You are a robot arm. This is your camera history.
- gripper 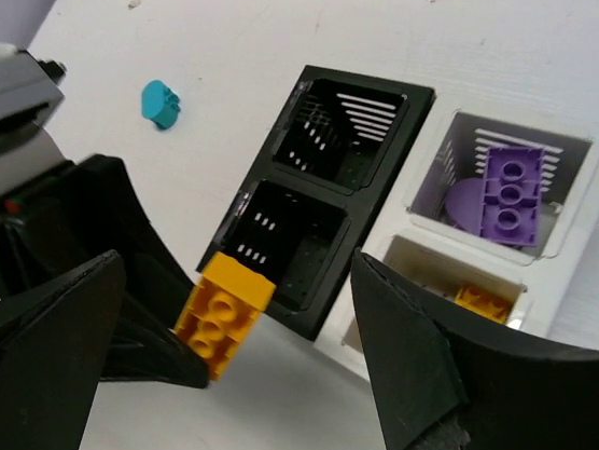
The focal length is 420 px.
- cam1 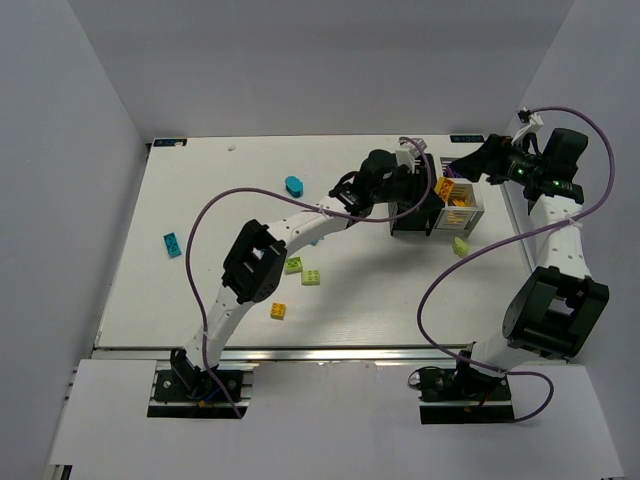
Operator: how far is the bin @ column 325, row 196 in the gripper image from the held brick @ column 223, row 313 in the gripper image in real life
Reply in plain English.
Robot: Straight line: 5.0 in.
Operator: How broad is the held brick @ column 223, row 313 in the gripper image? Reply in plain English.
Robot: I'd put it at 1.3 in.
